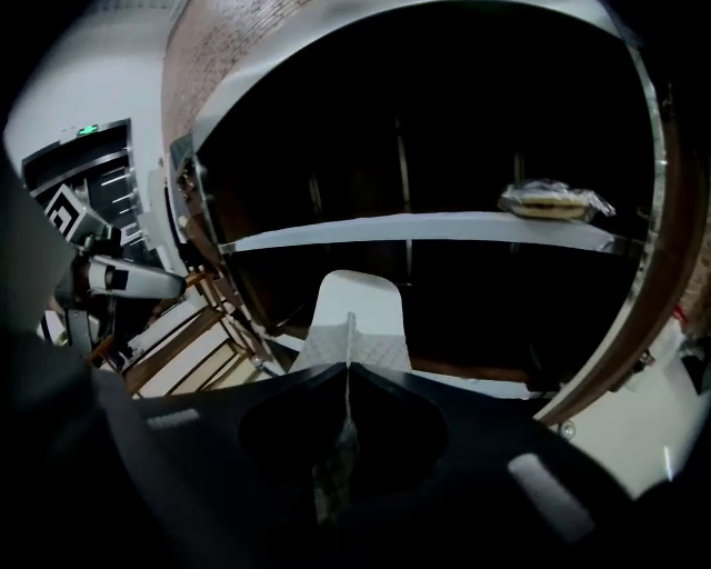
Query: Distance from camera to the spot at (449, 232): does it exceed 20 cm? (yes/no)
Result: no
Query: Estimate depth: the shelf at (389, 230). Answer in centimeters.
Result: 18.0 cm
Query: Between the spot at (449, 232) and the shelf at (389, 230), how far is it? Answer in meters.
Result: 0.063 m
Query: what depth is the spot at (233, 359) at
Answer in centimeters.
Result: 96.4 cm
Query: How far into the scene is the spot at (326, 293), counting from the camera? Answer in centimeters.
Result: 21.3 cm
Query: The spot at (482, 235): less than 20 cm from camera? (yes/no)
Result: yes
